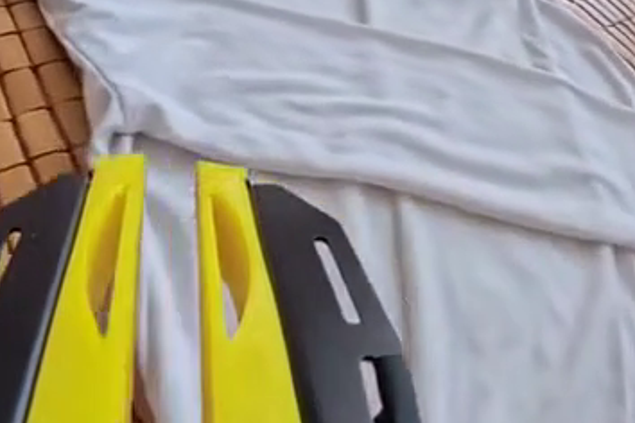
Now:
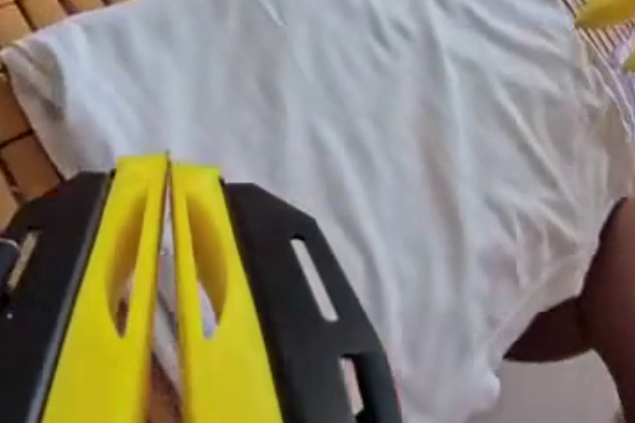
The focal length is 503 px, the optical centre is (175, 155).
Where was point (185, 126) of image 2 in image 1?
hidden
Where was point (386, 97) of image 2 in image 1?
[534, 290]
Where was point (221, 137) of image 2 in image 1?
hidden
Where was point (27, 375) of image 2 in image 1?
on the gripper
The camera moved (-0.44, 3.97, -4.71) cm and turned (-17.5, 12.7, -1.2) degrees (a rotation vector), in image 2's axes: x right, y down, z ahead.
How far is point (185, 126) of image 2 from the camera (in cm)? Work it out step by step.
Same point in image 1: hidden, so can't triangulate
Depth by eye ≈ 28.9 cm
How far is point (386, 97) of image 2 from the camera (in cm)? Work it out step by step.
Same point in image 1: (534, 290)
Lens distortion: too large to triangulate
Depth by eye ≈ 33.5 cm
